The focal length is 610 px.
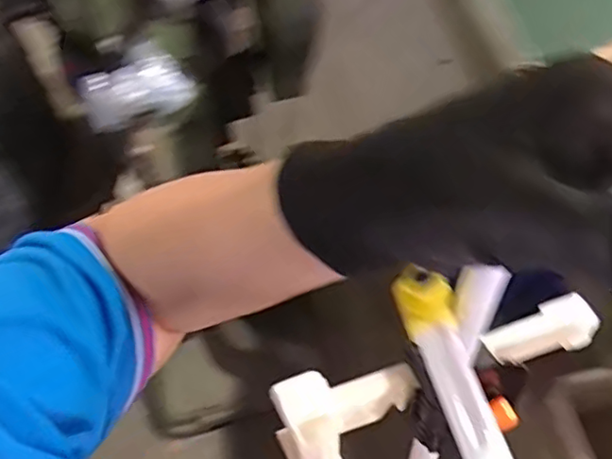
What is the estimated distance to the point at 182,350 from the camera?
161.3cm

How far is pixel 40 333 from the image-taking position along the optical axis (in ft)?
0.867

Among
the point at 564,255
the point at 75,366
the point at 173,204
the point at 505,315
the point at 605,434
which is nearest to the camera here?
the point at 564,255

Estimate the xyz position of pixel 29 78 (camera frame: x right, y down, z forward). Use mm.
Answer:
(-449, -245, 978)

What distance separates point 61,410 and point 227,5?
91.2 cm

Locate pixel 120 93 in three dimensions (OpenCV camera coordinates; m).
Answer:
(-0.259, -0.190, 0.842)

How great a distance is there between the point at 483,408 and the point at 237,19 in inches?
41.22

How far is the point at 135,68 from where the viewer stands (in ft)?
2.667

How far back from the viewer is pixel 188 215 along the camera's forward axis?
29.3cm

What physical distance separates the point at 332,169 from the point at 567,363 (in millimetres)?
1220

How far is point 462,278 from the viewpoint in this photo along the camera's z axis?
10.73 inches

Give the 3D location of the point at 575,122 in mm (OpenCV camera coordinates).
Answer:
(75, -30, 171)

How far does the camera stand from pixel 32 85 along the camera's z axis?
99.2cm

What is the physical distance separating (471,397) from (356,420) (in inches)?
4.80

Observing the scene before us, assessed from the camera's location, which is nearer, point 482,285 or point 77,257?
point 482,285

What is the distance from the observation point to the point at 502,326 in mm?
365

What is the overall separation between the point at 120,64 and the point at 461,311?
0.663 meters

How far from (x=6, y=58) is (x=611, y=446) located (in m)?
1.337

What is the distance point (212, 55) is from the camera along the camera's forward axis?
3.234 feet

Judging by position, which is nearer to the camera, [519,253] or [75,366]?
[519,253]

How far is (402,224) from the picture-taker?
7.57 inches

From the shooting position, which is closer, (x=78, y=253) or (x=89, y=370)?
(x=89, y=370)

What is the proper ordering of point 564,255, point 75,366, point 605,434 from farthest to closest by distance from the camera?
point 605,434 → point 75,366 → point 564,255
